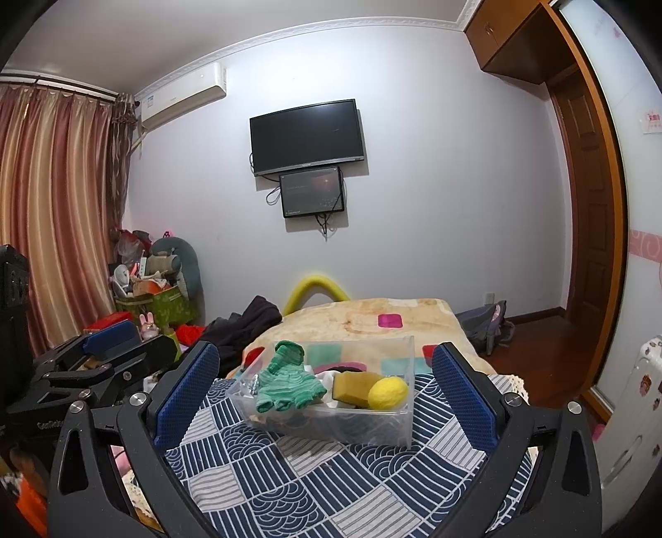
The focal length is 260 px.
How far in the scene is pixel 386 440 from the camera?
25.7 centimetres

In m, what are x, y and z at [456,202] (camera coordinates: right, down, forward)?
(0.876, -0.481, 1.478)

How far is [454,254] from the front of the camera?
156.1 centimetres

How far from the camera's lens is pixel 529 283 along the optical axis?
151.8 cm

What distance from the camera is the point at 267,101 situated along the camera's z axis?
1471 millimetres

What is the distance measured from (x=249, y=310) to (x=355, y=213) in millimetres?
917

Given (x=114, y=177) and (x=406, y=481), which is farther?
(x=114, y=177)

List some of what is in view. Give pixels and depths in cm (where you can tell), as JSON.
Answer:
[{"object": "yellow-brown sponge", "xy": [356, 387], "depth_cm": 27.5}, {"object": "green striped knit cloth", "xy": [288, 383], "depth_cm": 29.5}, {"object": "yellow soft ball", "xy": [388, 393], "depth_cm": 24.8}, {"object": "navy patterned cloth", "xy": [315, 484], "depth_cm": 22.6}, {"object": "clear plastic bin", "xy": [372, 426]}]

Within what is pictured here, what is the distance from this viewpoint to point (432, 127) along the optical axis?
1.38 metres

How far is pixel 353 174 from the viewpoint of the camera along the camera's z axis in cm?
153.4

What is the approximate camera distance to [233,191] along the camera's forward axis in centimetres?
165.4

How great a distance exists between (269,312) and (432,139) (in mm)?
1451

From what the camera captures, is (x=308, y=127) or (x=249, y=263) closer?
(x=308, y=127)

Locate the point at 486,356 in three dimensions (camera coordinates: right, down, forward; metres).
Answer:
(1.062, 0.528, 1.362)

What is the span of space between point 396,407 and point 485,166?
1778 mm

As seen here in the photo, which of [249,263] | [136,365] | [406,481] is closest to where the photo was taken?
[136,365]

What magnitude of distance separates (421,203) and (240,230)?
1.24m

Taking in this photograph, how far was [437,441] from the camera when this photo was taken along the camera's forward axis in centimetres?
24.3
